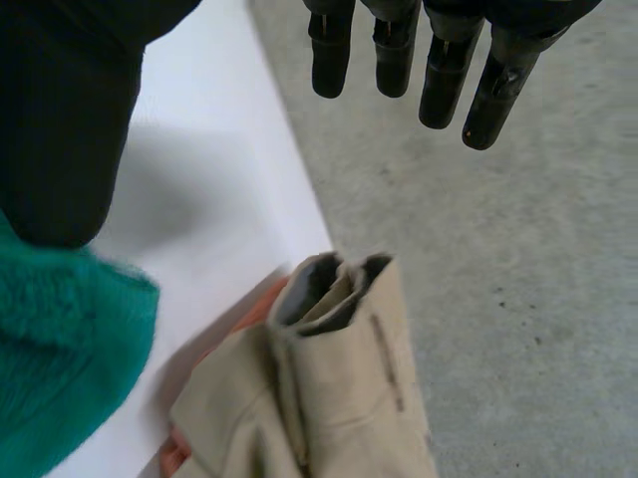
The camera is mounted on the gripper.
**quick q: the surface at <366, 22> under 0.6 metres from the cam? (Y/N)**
Y

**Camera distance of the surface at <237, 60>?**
roughly 43.7 centimetres

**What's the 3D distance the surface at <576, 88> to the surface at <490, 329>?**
roughly 33.5 centimetres

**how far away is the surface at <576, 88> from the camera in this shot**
roughly 46.2 centimetres

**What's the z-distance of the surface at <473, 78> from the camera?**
roughly 48.5 centimetres

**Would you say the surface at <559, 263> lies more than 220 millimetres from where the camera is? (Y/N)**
Y

